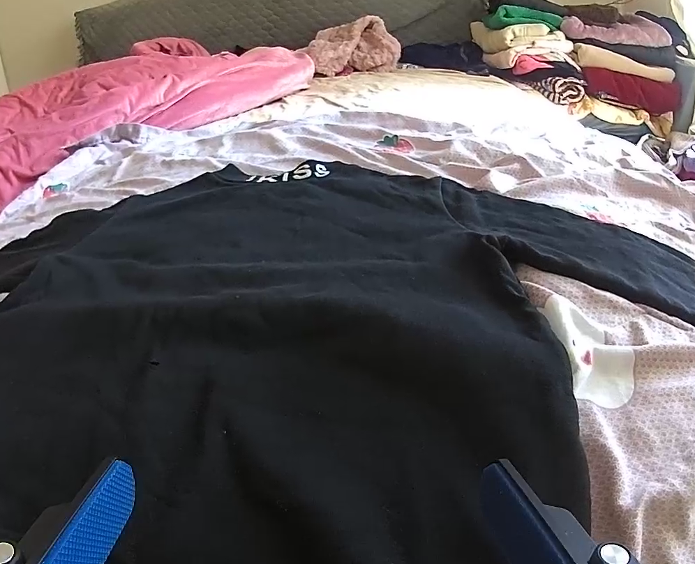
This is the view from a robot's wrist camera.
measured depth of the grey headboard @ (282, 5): 1.803 metres
